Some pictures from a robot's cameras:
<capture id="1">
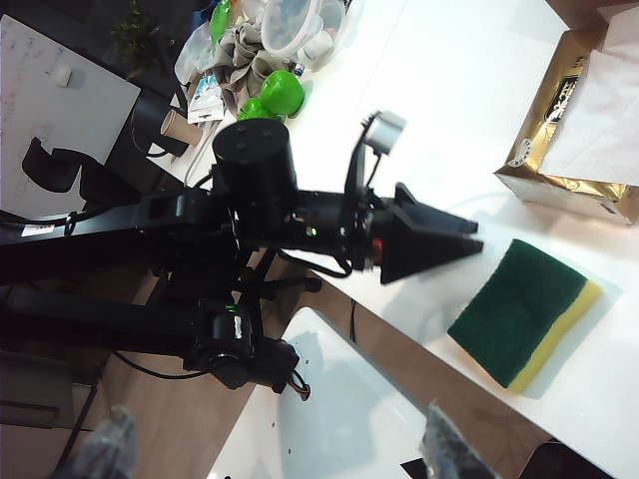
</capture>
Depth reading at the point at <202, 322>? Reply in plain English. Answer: Roughly 52.2 cm.
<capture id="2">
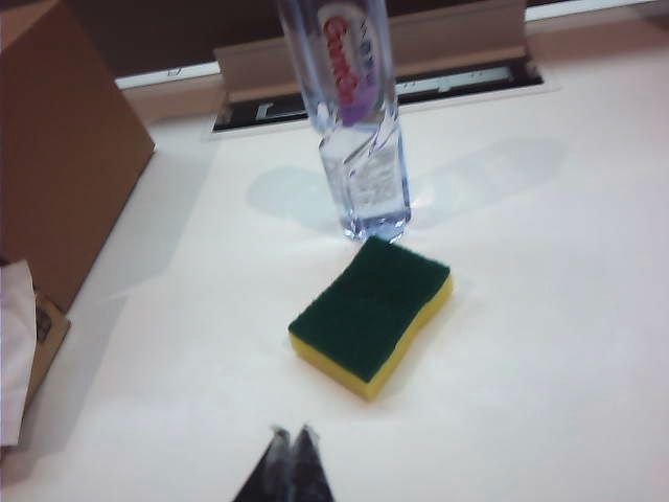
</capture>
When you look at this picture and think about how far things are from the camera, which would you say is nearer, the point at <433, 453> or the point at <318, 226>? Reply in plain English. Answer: Going with the point at <433, 453>.
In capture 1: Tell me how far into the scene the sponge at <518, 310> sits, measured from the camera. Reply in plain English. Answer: Looks like 36.3 cm.
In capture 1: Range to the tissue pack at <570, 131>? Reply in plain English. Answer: The camera is 33.9 cm from the tissue pack at <570, 131>.
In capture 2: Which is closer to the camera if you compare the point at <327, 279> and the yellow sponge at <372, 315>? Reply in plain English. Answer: That's the yellow sponge at <372, 315>.
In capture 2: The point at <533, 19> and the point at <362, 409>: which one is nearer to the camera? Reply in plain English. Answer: It looks like the point at <362, 409> is nearer.
